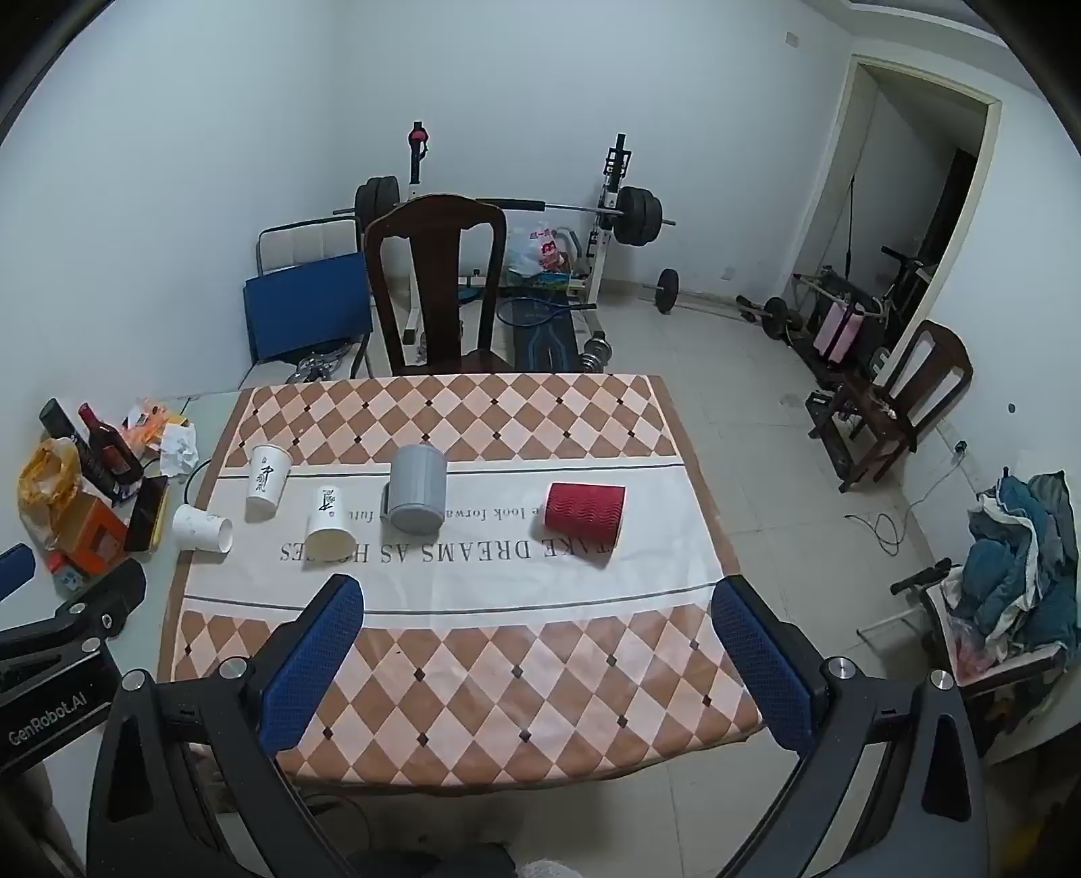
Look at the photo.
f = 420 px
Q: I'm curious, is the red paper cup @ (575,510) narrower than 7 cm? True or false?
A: false
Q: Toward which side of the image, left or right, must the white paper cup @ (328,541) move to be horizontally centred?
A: right
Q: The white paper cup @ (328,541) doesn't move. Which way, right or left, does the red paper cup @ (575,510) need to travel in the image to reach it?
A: left
